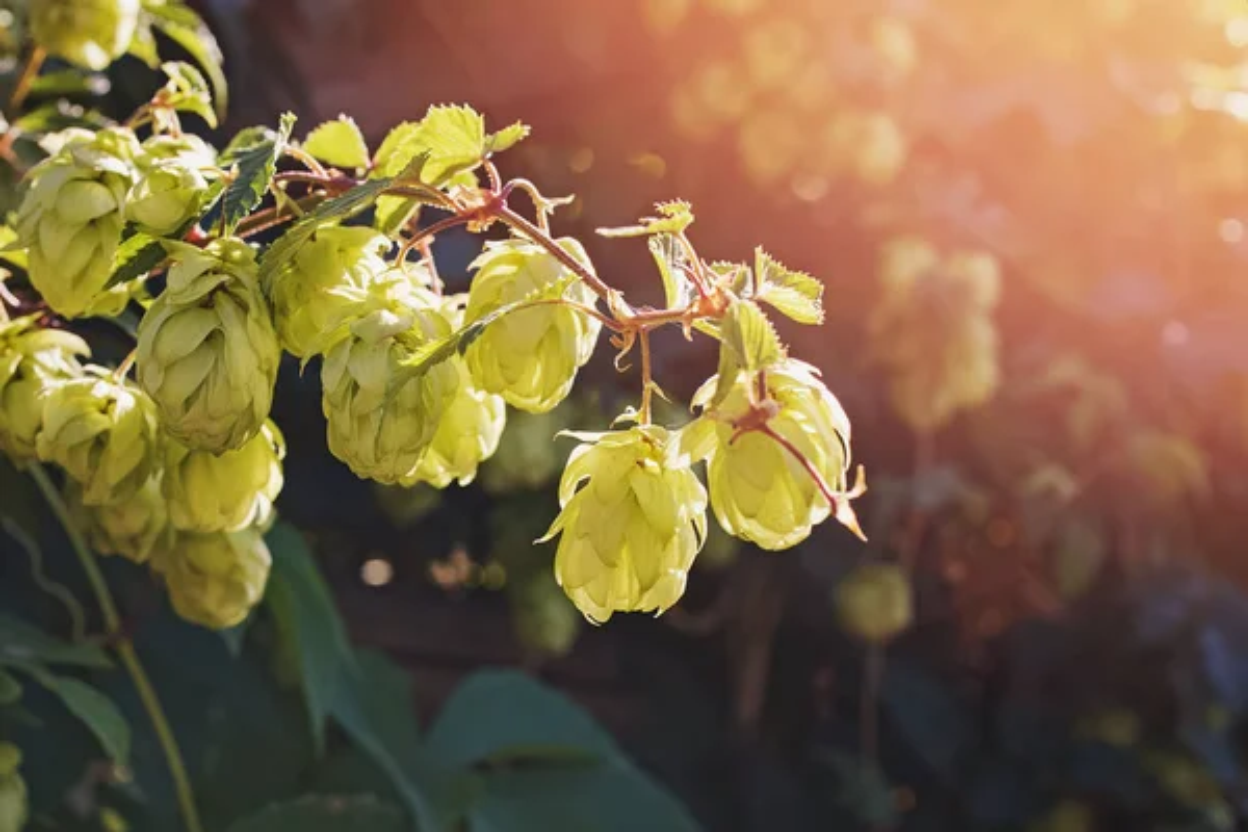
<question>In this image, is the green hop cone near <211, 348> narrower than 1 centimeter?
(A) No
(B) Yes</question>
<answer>(A) No</answer>
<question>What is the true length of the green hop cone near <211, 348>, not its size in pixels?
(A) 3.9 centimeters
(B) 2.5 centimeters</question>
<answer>(A) 3.9 centimeters</answer>
